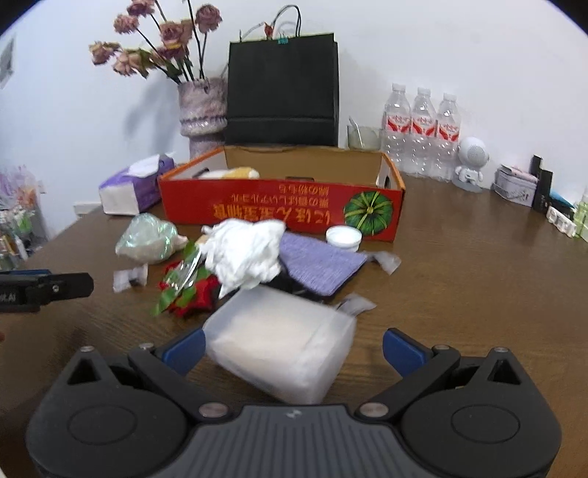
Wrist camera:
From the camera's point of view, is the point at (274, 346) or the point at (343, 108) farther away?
The point at (343, 108).
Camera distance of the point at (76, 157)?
86.4 centimetres.
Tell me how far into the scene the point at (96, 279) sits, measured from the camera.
26.9 centimetres.
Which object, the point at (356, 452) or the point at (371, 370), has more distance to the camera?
The point at (371, 370).
